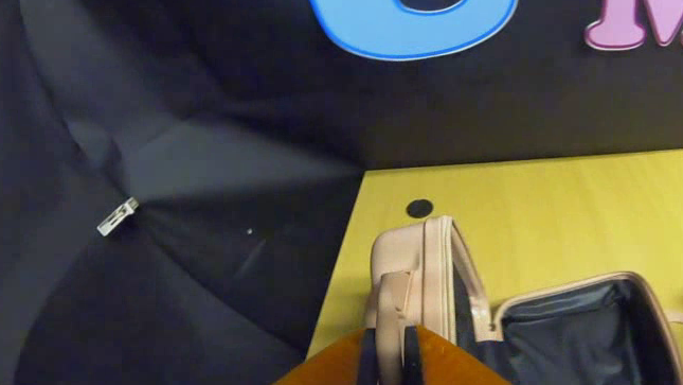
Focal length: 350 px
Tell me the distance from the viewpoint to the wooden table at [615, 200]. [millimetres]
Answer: 513
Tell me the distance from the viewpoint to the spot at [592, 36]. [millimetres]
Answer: 356
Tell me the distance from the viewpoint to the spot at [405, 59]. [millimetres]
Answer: 461
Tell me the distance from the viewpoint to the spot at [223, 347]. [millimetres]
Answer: 611
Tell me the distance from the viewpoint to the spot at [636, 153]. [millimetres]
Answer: 576
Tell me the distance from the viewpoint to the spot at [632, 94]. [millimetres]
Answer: 420
